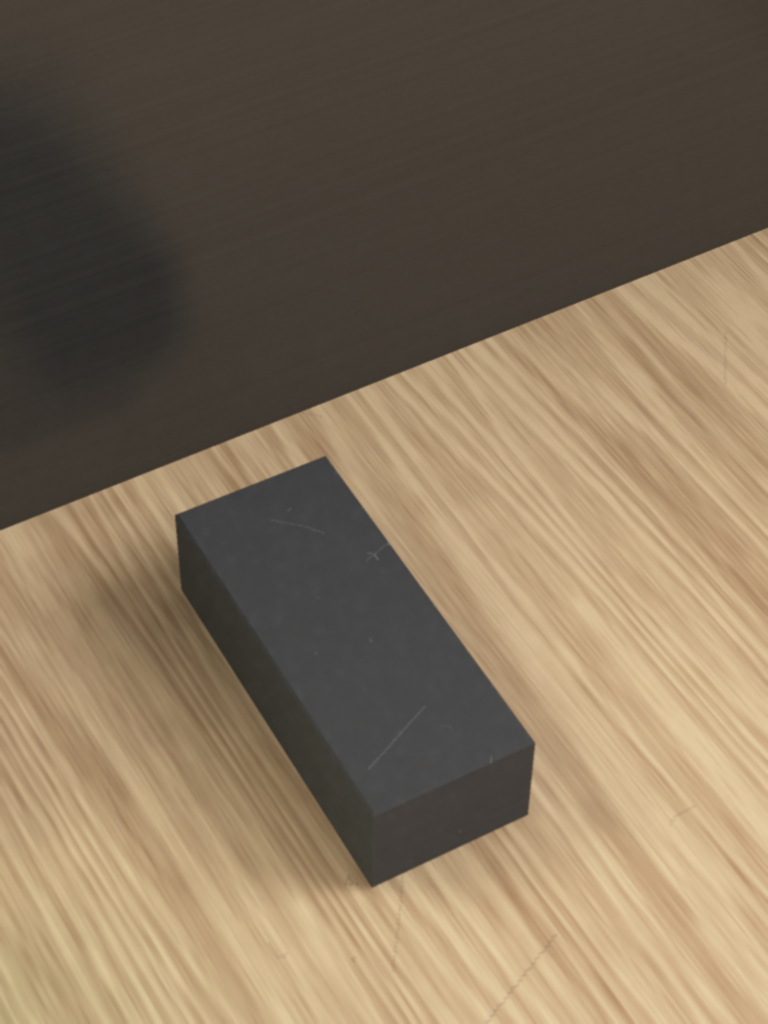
distance the point at [134, 45] and the block at pixel [354, 670]
(in mm) Digits only.
139
Give me the depth of the block at pixel [354, 670]. (in mm) Digits only.
481
Give the depth of the point at [101, 285] relative to the camera. (in mm) Digits only.
506
